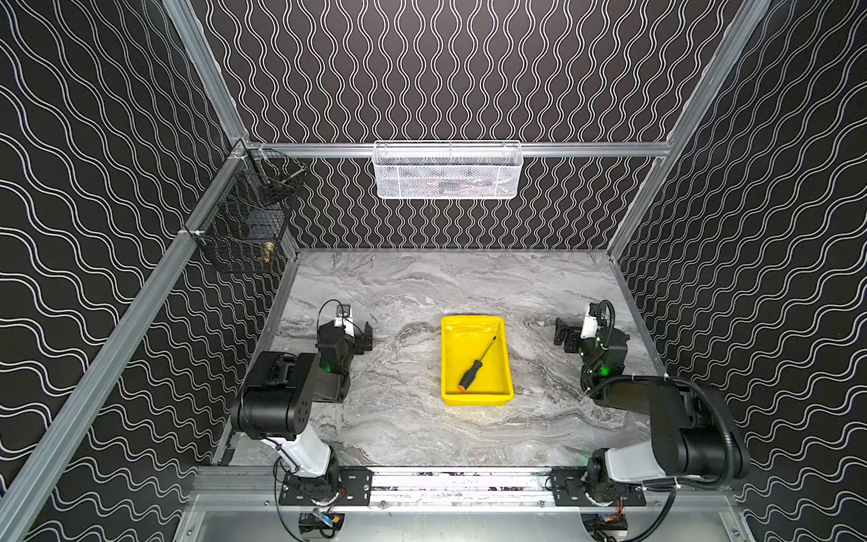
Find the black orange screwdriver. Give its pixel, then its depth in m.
(468, 378), 0.897 m
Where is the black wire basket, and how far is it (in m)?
(243, 229), 0.953 m
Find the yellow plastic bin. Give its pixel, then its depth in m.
(475, 366), 0.931 m
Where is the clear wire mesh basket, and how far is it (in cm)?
(424, 166), 60.9 cm
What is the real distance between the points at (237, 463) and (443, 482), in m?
0.49
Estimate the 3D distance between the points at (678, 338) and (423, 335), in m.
0.71
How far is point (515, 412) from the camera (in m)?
0.87
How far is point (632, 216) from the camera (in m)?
1.11
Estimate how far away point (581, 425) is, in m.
0.85
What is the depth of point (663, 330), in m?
0.99
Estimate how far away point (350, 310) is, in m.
0.85
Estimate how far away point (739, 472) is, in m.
0.44
